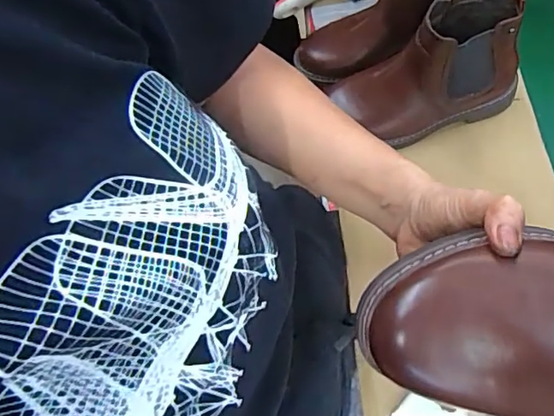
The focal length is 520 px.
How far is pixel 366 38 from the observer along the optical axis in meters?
0.561

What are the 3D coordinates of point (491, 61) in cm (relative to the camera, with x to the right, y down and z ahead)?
(22.1, -15.0, 48.4)

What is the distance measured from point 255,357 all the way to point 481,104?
0.368m

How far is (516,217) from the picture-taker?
0.278m

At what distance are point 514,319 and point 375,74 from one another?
0.348 metres

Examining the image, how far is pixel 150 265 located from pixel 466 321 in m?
0.168

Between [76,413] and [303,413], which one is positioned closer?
[76,413]

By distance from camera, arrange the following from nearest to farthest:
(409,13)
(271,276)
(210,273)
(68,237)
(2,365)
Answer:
(2,365), (68,237), (210,273), (271,276), (409,13)

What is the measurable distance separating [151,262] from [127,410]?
0.062 meters

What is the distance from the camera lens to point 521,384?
0.885ft

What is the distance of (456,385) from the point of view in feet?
0.913

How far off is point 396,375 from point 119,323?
0.141 metres

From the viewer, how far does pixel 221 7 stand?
1.097 ft

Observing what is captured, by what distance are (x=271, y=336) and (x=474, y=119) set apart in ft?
1.168

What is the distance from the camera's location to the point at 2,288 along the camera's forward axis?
22.0 cm

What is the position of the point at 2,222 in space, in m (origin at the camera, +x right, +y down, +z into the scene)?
(-0.094, 0.002, 0.216)

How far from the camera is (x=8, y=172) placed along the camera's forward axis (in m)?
0.216

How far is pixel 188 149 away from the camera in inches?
10.51

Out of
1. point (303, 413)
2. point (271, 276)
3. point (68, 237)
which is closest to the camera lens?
point (68, 237)

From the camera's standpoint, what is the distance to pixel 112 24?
0.787 ft

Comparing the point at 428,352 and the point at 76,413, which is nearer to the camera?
the point at 76,413

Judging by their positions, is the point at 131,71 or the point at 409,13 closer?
the point at 131,71

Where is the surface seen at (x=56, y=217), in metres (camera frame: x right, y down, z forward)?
(-0.081, 0.001, 0.227)
